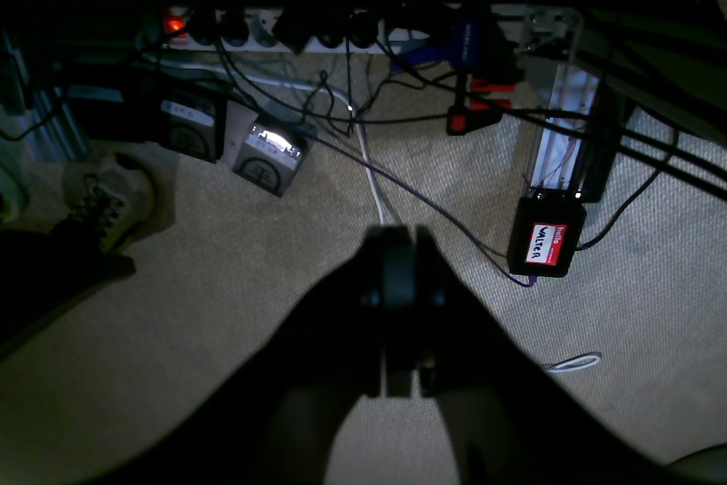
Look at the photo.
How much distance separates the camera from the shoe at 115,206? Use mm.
The z-distance from the camera to the shoe at 115,206 is 733 mm.
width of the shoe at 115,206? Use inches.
The true width of the shoe at 115,206 is 5.7 in.
